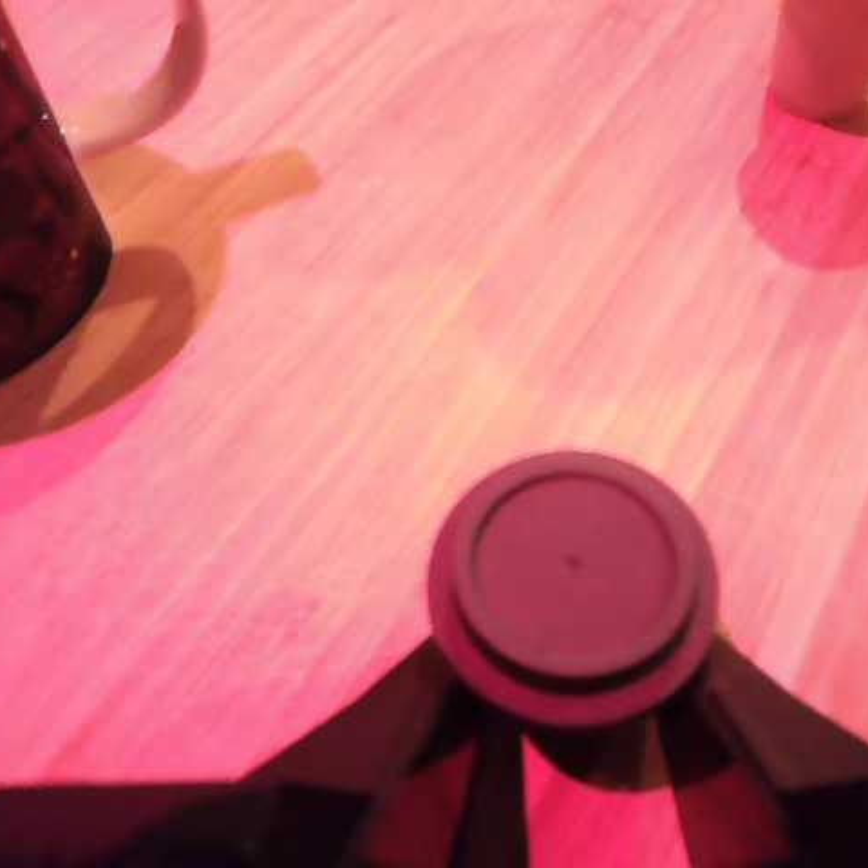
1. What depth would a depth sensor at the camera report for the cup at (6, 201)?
Looks like 13.8 centimeters.
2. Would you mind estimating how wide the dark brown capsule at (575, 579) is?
I'd estimate 3.5 centimeters.
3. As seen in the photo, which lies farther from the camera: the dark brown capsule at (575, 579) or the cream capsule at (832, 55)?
The cream capsule lies farther out.
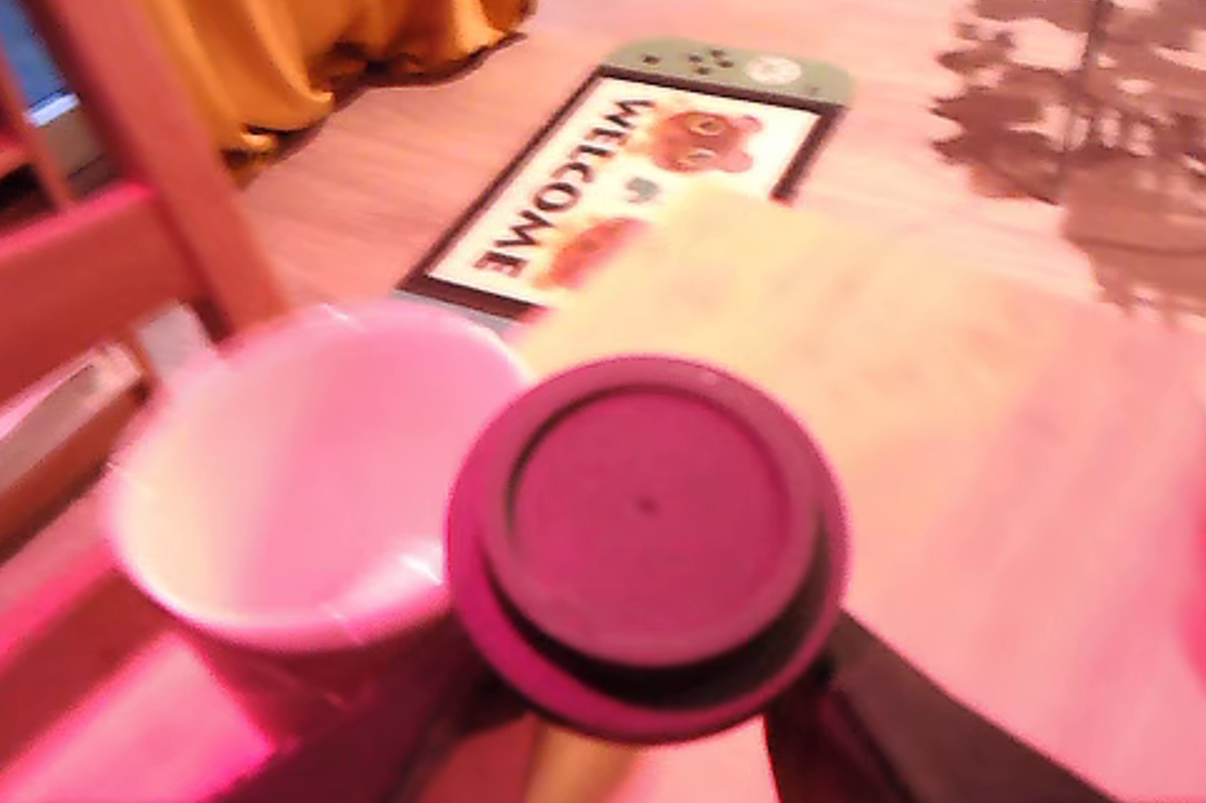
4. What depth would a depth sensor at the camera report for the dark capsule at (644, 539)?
Looks like 9.6 centimeters.
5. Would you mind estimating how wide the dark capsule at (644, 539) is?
I'd estimate 3.5 centimeters.
